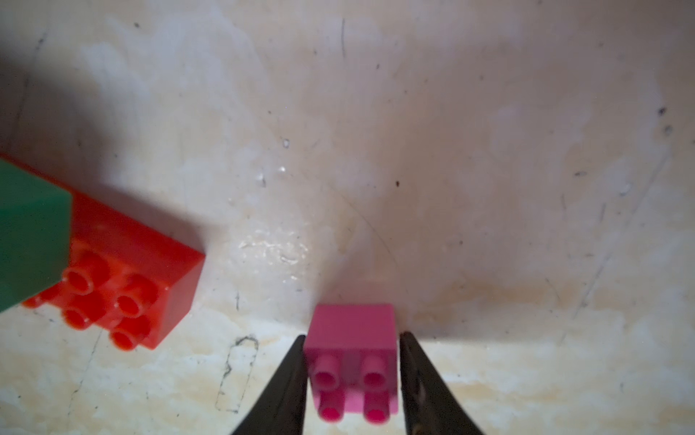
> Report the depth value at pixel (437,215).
8.5 centimetres
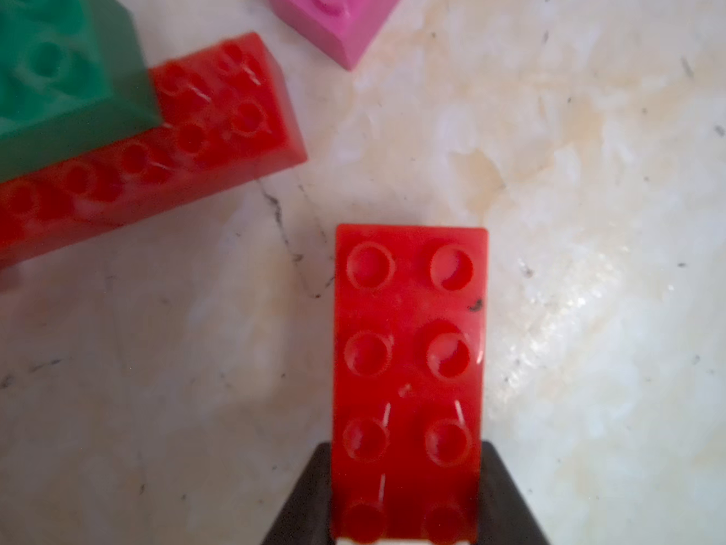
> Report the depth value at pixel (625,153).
11.1 centimetres
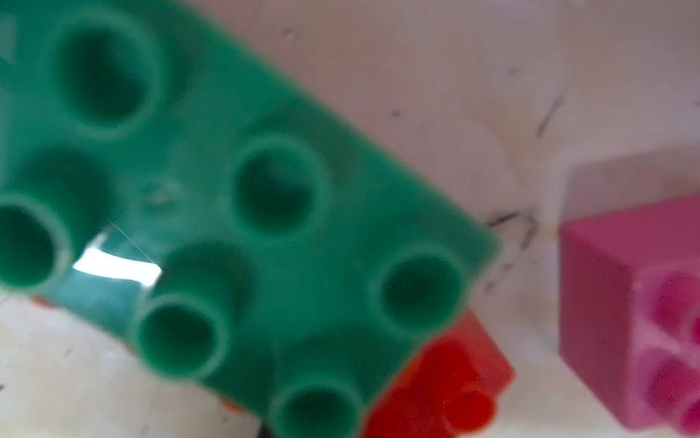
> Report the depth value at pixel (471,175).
9.0 centimetres
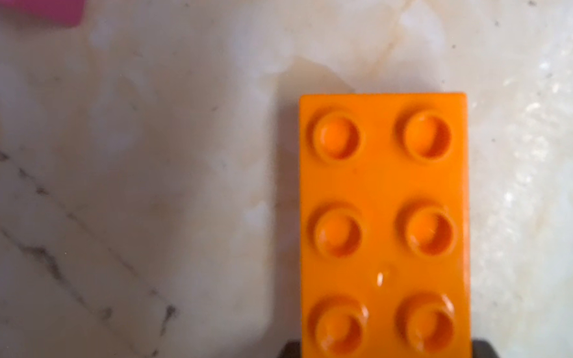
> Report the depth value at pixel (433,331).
8.2 centimetres
